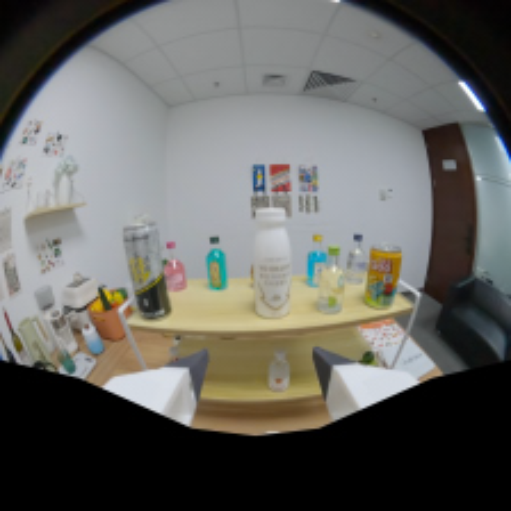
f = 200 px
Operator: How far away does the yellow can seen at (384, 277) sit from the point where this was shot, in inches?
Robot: 9.7 in.
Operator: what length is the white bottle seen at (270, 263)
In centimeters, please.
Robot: 14.8 cm.
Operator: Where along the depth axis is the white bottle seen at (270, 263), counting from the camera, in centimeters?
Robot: 25.1 cm.
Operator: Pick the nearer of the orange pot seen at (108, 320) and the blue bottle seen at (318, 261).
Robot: The blue bottle.
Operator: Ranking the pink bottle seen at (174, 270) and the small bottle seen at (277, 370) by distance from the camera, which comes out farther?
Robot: The pink bottle.
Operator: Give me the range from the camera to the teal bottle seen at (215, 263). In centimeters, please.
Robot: 36.0 cm.
